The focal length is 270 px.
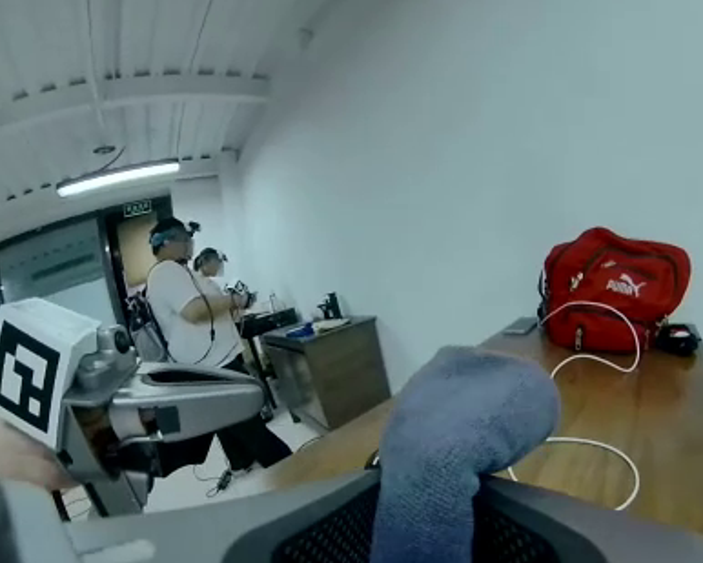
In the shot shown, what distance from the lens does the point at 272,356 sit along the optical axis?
1.990 metres

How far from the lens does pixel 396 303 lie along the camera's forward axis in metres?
1.473

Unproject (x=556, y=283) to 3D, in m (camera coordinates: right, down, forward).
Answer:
(0.531, -0.017, 0.604)

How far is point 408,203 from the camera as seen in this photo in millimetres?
1295

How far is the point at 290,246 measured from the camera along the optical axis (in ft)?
8.125

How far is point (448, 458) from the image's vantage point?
2.76 inches

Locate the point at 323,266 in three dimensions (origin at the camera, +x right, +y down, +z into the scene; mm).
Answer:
(-203, -106, 2057)

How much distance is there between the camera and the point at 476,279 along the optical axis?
1.040 m

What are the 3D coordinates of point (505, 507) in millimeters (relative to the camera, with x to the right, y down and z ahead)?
(41, 64, 53)

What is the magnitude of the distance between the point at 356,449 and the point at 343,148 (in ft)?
5.449

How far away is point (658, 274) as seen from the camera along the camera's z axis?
0.395 meters

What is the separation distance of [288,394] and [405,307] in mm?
1135

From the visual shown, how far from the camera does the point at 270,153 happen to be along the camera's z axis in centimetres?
260.8

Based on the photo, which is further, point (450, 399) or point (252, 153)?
point (252, 153)

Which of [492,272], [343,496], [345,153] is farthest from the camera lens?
[345,153]

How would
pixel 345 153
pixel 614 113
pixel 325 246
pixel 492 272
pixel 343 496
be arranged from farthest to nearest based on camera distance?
pixel 325 246 → pixel 345 153 → pixel 492 272 → pixel 614 113 → pixel 343 496

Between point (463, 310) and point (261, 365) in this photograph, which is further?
point (261, 365)

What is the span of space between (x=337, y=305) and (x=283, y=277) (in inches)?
37.54

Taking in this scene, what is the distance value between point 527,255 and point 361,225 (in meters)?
0.971

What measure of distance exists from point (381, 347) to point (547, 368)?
1.221 meters

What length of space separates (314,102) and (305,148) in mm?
324

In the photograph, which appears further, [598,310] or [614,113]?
[614,113]

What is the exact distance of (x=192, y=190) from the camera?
3.643 metres
